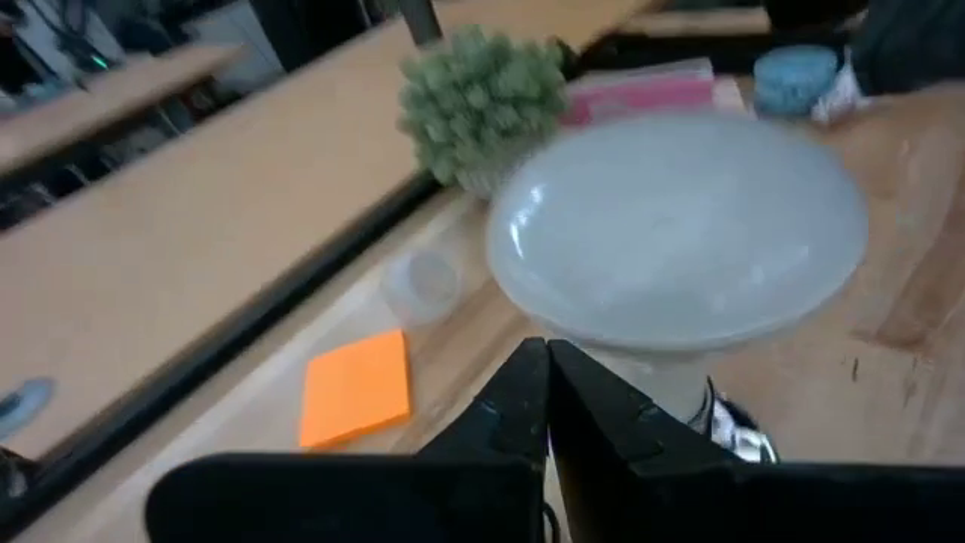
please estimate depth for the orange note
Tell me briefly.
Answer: 334 millimetres.
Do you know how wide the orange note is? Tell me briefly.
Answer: Roughly 73 millimetres.
